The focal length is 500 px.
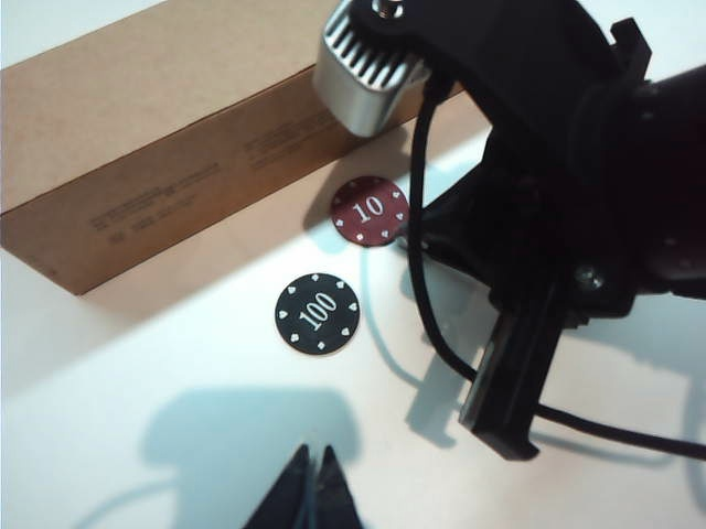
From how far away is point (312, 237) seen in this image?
242mm

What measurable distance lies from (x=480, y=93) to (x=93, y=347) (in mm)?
192

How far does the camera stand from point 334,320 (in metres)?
0.225

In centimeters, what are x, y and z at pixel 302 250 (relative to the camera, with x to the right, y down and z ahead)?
(-2.9, -0.7, 23.9)

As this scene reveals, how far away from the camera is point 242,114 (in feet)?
0.638

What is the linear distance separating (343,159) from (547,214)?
13.3cm

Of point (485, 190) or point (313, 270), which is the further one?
point (313, 270)

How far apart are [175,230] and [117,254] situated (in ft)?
0.086

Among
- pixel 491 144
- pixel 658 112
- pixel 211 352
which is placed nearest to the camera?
pixel 658 112

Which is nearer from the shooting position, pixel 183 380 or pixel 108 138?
pixel 108 138

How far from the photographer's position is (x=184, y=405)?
212 mm

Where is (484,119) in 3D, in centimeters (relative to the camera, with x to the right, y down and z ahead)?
(6.6, -7.9, 27.0)

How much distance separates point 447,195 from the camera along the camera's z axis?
194mm

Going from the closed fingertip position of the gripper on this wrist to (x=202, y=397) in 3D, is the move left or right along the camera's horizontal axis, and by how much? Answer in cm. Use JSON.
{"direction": "left", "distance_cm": 5.9}

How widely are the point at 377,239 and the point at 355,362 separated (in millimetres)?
60

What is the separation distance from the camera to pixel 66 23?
28.8 cm

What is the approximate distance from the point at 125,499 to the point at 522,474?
158mm

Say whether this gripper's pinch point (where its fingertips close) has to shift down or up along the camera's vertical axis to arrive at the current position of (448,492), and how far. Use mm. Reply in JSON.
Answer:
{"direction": "down", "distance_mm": 53}

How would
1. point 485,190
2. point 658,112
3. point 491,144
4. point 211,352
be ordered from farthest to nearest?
point 211,352 > point 491,144 > point 485,190 > point 658,112

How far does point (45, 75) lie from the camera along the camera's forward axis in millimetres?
192

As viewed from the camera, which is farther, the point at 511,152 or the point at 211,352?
the point at 211,352

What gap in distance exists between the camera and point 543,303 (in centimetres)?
14.0

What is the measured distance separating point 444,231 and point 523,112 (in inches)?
2.33

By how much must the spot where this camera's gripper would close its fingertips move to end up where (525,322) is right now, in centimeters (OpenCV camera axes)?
(5.5, -2.2, 4.5)

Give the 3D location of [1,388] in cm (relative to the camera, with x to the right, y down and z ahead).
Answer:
(-15.3, 5.2, 21.2)

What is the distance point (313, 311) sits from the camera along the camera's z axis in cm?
22.7

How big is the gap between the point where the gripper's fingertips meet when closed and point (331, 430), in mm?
118
